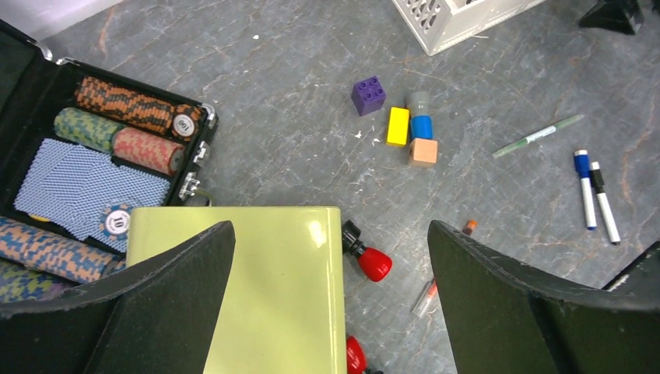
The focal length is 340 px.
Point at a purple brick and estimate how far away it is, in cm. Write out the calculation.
Location: (367, 97)
Opposite edges: (353, 102), (383, 88)
Size in the image = √((383 − 353)² + (102 − 88)²) = 33 px
True size ≈ 4.2 cm
Depth = focal length × true size / size in the image = 340 × 4.2 / 33 = 43.3 cm
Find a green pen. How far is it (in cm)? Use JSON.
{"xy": [569, 121], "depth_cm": 47.8}
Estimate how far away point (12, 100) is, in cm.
38.8
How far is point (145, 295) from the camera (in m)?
0.078
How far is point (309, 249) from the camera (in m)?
0.245
